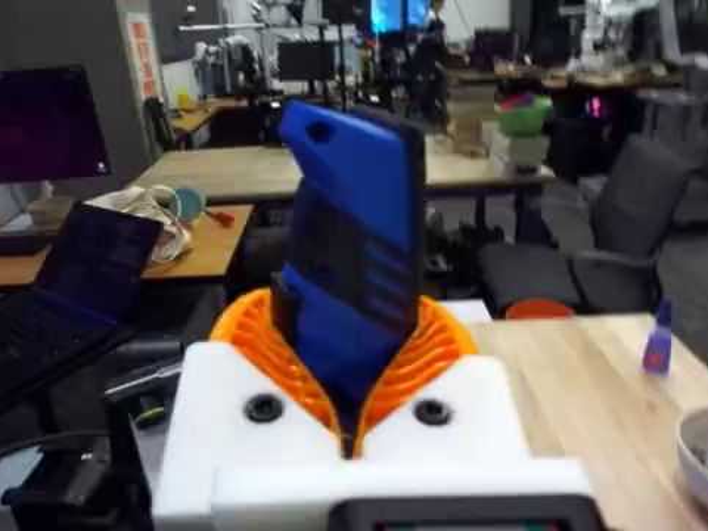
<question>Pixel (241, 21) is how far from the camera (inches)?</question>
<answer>Close to 215.8 inches.</answer>
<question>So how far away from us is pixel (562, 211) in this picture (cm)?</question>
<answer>About 375.1 centimetres.</answer>
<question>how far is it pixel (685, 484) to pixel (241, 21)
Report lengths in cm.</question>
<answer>About 578.9 centimetres apart.</answer>
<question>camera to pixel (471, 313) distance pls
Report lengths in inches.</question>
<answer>49.7 inches, roughly.</answer>
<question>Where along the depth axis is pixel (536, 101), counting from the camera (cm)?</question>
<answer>Approximately 230.1 centimetres.</answer>
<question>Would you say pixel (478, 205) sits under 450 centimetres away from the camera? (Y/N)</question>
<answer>Y</answer>
